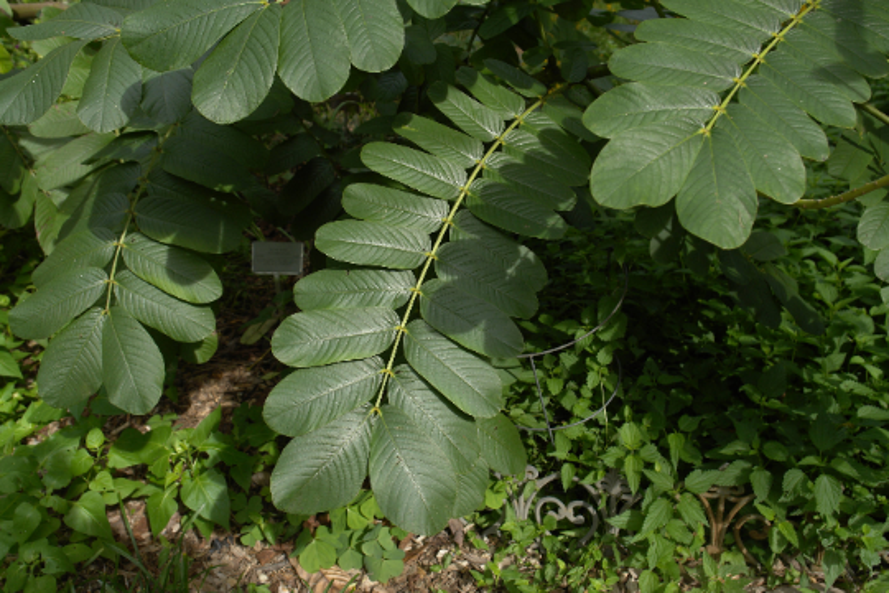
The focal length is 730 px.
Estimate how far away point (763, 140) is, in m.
0.628
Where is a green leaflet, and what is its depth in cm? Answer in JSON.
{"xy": [647, 107], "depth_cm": 64.3}
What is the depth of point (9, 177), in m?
1.043
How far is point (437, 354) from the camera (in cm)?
71.6
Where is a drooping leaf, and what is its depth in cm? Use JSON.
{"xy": [410, 473], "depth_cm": 64.9}
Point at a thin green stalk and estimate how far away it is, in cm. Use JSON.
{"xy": [443, 233], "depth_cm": 79.6}
